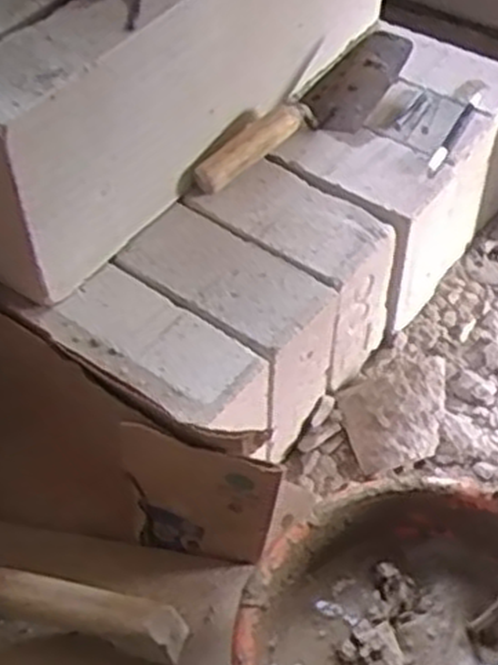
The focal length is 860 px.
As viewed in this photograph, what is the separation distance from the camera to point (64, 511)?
0.794 m

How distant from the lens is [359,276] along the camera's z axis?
80.9cm

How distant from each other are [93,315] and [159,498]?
0.170m

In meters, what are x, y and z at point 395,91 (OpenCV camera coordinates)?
(0.163, -0.268, 0.947)

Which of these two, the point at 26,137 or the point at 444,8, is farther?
the point at 444,8

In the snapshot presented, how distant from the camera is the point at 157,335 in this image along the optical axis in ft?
2.454

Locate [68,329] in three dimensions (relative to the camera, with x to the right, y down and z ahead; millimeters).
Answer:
(-158, -3, 756)

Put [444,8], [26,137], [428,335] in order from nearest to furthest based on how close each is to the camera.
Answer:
1. [26,137]
2. [428,335]
3. [444,8]

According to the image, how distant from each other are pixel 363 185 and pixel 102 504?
0.401 m

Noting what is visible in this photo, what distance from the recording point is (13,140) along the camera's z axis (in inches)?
24.98

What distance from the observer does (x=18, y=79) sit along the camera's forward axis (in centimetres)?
66.5

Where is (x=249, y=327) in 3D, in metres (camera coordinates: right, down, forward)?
(0.000, -0.004, 0.755)

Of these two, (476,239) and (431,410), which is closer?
(431,410)

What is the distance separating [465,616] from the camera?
0.645 metres

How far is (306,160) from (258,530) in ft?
1.268

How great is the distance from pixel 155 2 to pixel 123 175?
15.2 centimetres

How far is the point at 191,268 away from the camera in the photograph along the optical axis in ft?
2.613

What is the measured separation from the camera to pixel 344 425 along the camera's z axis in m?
0.892

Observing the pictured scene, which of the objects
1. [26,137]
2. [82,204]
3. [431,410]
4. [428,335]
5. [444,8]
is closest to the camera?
[26,137]

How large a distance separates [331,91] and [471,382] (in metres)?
0.352

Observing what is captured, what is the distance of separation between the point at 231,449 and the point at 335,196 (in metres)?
0.313

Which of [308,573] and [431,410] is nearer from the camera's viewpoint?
[308,573]

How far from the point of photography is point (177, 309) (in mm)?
764
